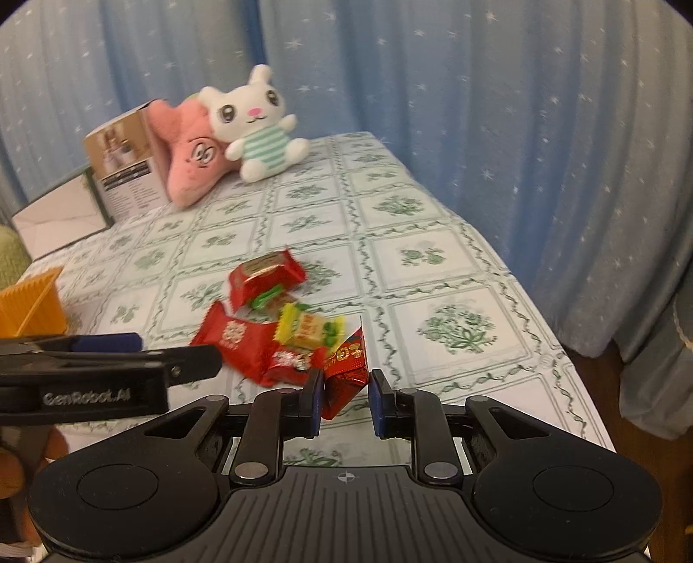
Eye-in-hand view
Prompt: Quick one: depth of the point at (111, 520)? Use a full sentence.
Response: Measured from the camera, the point at (111, 520) is 3.4 cm away.

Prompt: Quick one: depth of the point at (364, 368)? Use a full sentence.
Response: Measured from the camera, the point at (364, 368) is 13.4 cm away.

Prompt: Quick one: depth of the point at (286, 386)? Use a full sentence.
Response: Measured from the camera, the point at (286, 386) is 20.3 cm away.

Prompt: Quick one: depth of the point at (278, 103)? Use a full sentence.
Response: Measured from the camera, the point at (278, 103) is 42.8 cm away.

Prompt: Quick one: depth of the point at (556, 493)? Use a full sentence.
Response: Measured from the camera, the point at (556, 493) is 4.3 cm away.

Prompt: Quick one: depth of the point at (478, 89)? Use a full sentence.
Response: Measured from the camera, the point at (478, 89) is 55.0 cm away.

